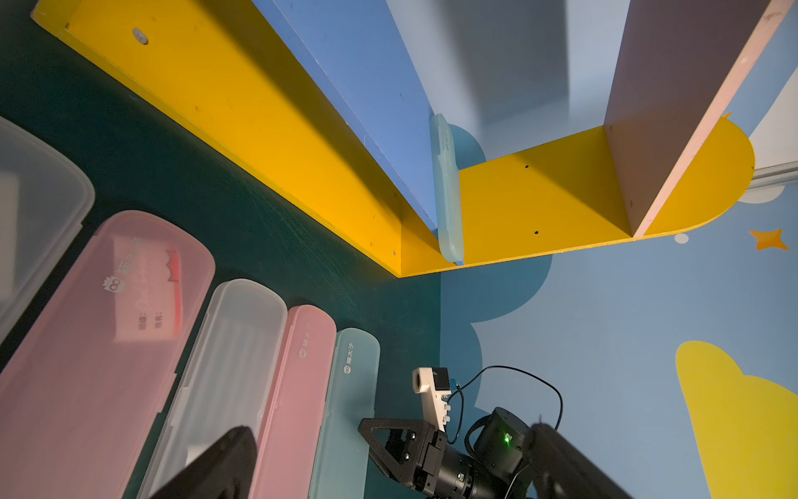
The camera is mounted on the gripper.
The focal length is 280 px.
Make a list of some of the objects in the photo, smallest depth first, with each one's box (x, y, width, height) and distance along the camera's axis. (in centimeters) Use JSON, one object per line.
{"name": "pink plastic pencil case", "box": [0, 211, 215, 288], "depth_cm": 16.4}
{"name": "yellow wooden shelf", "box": [32, 0, 722, 277], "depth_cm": 26.8}
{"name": "pink plastic pencil case", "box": [250, 305, 86, 194], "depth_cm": 28.4}
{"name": "light blue pencil case", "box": [308, 328, 72, 171], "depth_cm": 34.6}

